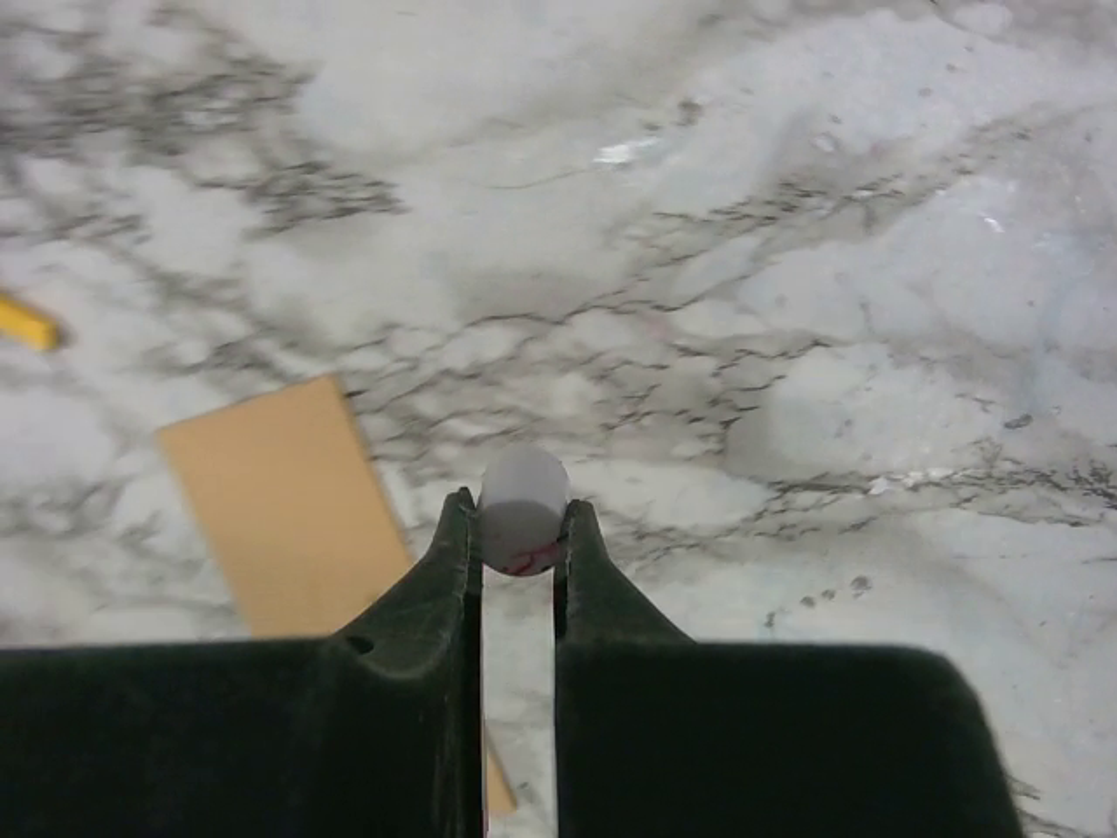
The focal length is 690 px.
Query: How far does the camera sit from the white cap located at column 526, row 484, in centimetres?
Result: Depth: 14 cm.
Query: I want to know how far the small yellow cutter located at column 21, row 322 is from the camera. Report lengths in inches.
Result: 12 in, roughly.
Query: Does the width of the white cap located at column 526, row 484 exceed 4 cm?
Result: No
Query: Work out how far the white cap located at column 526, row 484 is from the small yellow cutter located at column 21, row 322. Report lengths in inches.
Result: Best guess: 12 in.
